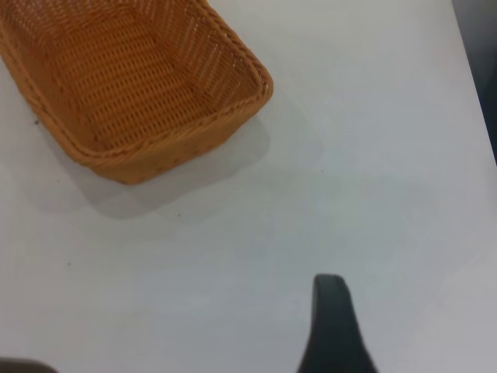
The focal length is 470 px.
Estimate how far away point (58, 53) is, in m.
0.550
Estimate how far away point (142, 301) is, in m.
0.429
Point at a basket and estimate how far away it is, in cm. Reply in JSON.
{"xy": [233, 124], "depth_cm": 43.8}
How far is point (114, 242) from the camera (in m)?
0.456
